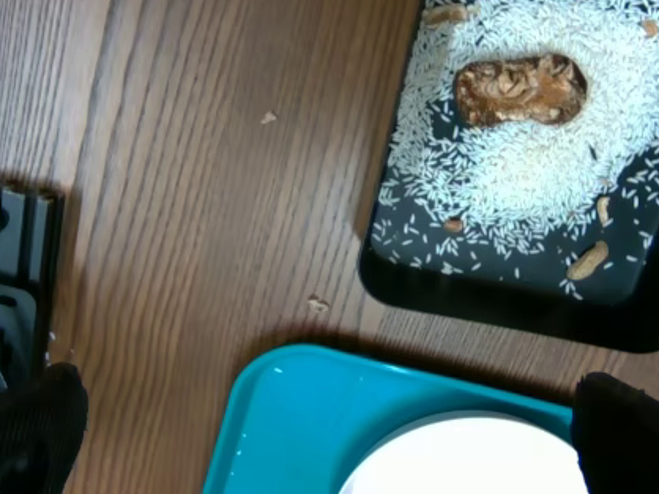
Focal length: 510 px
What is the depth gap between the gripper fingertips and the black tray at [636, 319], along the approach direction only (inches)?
Roughly 6.9in ahead of the tips.

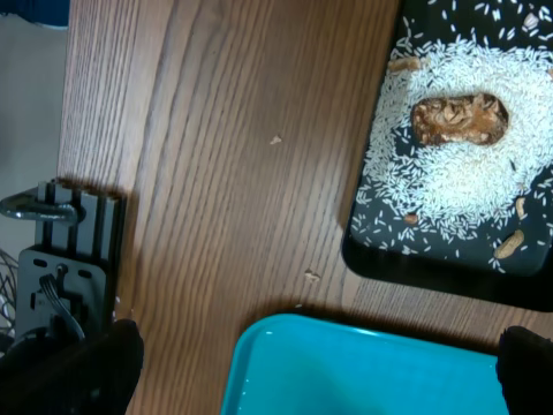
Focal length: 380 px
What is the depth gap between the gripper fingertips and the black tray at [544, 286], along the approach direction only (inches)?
Roughly 7.0in ahead of the tips.

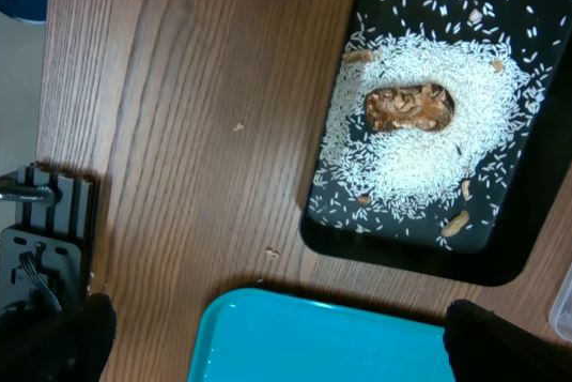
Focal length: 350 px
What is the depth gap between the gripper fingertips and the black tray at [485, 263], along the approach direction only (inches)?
Roughly 6.9in ahead of the tips.

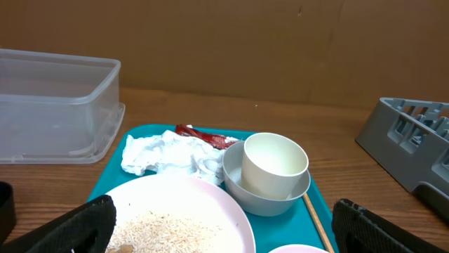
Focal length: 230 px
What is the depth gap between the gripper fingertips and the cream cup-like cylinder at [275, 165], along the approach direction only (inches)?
Roughly 7.0in ahead of the tips.

